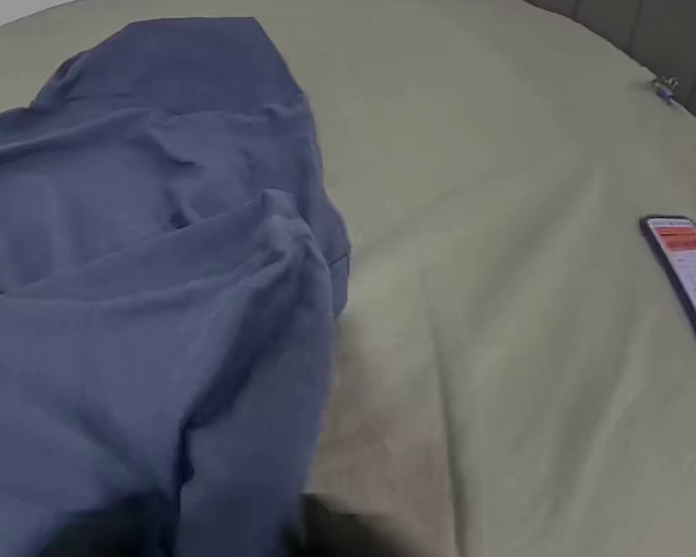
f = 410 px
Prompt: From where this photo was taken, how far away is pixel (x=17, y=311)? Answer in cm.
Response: about 18.8 centimetres

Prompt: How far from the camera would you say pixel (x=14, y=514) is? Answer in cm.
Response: about 12.7 centimetres

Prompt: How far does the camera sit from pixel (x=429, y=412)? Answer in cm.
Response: about 16.7 centimetres

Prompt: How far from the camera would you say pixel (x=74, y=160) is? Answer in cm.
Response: about 27.1 centimetres

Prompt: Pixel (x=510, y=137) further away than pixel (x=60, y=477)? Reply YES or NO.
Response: YES

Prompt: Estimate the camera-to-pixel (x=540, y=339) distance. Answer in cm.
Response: about 19.9 centimetres

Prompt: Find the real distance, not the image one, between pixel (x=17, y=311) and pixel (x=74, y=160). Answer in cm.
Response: about 14.7 centimetres

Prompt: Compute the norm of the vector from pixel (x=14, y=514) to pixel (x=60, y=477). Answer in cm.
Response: about 3.3 centimetres

